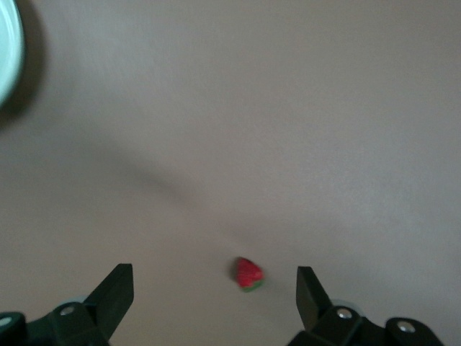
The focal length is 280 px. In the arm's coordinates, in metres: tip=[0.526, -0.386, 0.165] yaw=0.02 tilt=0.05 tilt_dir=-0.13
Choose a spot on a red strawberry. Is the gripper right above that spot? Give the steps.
Red strawberry: at (250, 277)
Where the gripper would land: (217, 215)
Error right in the picture ~ 0.037 m
Error up in the picture ~ -0.069 m
Picture right, in the arm's axes = (cos(yaw), sin(yaw)) = (cos(0.02), sin(0.02)) = (1.000, 0.020)
Picture up, in the arm's axes = (-sin(yaw), cos(yaw)) = (-0.020, 1.000)
Move = error right * picture right + error up * picture up = 0.037 * (1.000, 0.020) + (-0.069) * (-0.020, 1.000) = (0.038, -0.068) m
Goal = tip + move = (0.526, -0.386) + (0.038, -0.068) = (0.564, -0.454) m
Length of the move = sqrt(0.038**2 + (-0.068)**2) = 0.078 m
Lined up (within 0.02 m)? 0.078 >= 0.02, so no
